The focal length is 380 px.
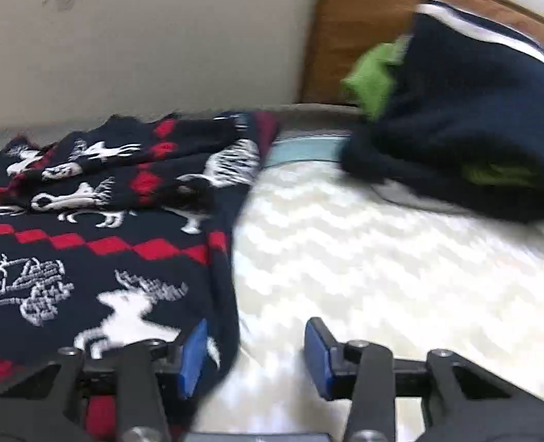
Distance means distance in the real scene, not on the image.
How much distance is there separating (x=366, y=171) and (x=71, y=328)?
22.7 centimetres

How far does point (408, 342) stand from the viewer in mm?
158

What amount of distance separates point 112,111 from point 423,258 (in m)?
0.584

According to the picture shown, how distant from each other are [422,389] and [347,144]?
233mm

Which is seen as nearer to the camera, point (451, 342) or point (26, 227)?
point (451, 342)

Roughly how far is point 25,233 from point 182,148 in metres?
0.143

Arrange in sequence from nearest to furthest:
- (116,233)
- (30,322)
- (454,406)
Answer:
(454,406), (30,322), (116,233)

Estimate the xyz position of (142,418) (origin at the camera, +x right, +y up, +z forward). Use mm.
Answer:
(-25, -37, 63)

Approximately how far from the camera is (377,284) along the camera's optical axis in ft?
0.630

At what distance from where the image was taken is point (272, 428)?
0.123m

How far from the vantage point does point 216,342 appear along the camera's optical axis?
0.508 ft

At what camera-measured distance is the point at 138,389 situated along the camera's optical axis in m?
0.073

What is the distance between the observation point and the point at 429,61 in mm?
284

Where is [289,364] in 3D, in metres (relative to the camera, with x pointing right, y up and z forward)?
(0.007, -0.058, 0.149)

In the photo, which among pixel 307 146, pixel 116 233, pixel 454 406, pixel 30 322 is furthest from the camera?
pixel 307 146

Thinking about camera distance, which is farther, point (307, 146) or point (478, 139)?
point (307, 146)

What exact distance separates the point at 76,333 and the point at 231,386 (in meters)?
0.072

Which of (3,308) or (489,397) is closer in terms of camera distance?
(489,397)

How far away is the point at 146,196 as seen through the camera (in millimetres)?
256

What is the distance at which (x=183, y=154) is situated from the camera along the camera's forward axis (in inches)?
11.86

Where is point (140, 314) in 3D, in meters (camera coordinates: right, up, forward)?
(-0.059, -0.041, 0.162)

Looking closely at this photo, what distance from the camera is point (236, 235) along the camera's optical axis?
230 millimetres

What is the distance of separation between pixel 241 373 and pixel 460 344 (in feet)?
0.327
